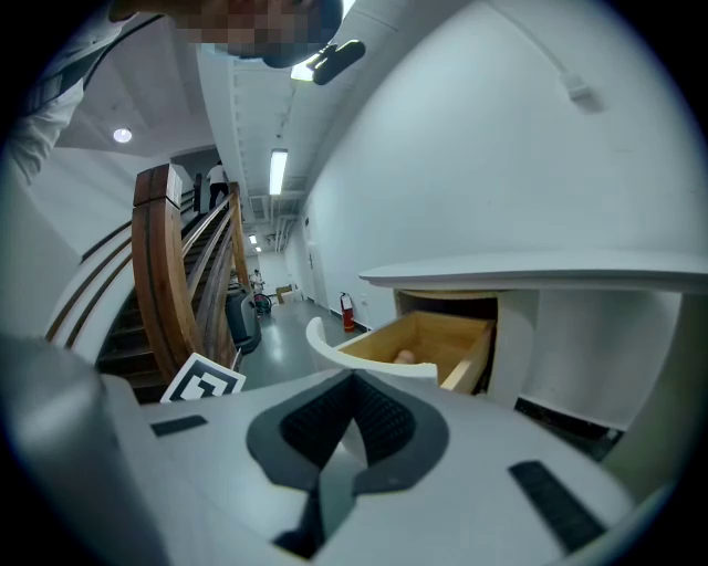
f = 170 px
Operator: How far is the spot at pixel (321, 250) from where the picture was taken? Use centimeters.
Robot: ~260.6 centimeters.
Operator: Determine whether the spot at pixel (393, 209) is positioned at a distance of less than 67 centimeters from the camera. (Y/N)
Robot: N.
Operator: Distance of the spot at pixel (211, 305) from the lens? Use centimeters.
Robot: ~105.8 centimeters.
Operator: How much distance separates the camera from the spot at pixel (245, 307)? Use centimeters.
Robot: ~172.1 centimeters.
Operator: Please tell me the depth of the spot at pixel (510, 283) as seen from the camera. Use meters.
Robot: ~0.165 meters.
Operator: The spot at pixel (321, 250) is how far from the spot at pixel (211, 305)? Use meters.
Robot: ~1.799 meters.
